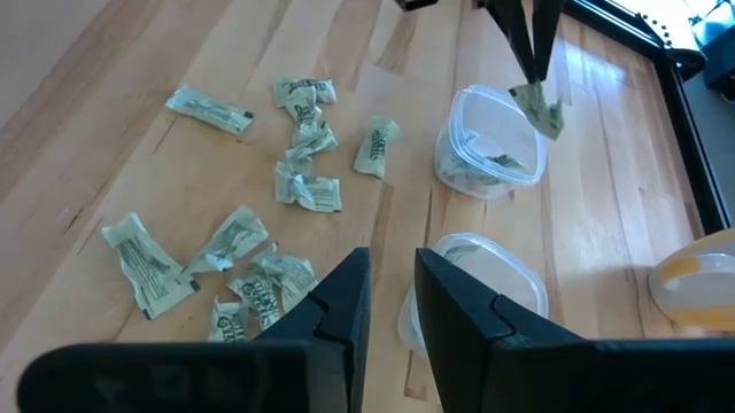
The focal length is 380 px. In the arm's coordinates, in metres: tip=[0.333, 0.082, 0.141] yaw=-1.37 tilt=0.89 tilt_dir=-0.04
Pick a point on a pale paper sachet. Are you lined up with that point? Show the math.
Pale paper sachet: at (164, 286)
Going straight down, the gripper lands at: (313, 343)
Error right in the picture ≈ -0.093 m
Error up in the picture ≈ 0.026 m
Picture right, in the arm's axes = (cos(yaw), sin(yaw)) = (cos(-1.37), sin(-1.37)) = (0.199, -0.980)
Picture up, in the arm's axes = (-sin(yaw), cos(yaw)) = (0.980, 0.199)
Move = error right × picture right + error up × picture up = -0.093 × (0.199, -0.980) + 0.026 × (0.980, 0.199) = (0.007, 0.096) m
Target = tip + move = (0.333, 0.082) + (0.007, 0.096) = (0.340, 0.178) m
Distance to move = √(0.007² + 0.096²) = 0.096 m
Lined up (within 0.02 m)? 0.096 ≥ 0.02, so no
